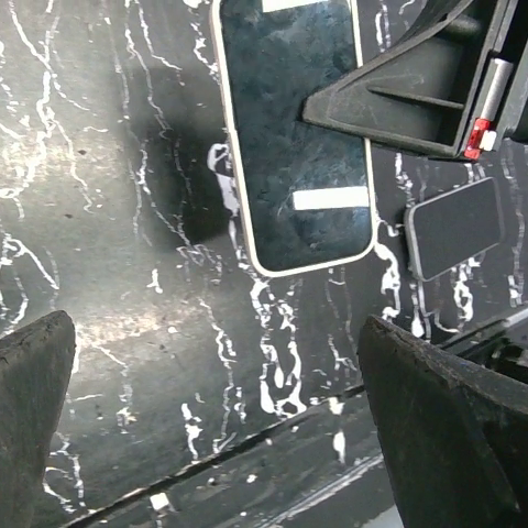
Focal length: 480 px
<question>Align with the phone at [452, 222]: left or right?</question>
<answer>Right.</answer>
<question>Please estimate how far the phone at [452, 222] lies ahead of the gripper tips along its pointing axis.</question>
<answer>0.248 m.</answer>
